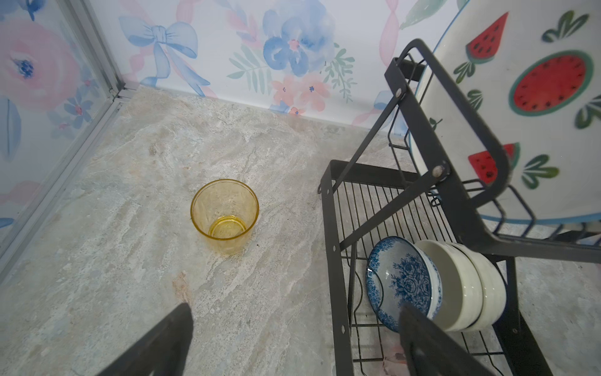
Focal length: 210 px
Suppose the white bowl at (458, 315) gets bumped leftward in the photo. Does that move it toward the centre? yes
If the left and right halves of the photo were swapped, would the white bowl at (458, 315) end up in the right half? no
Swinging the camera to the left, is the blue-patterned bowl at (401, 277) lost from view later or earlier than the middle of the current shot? earlier
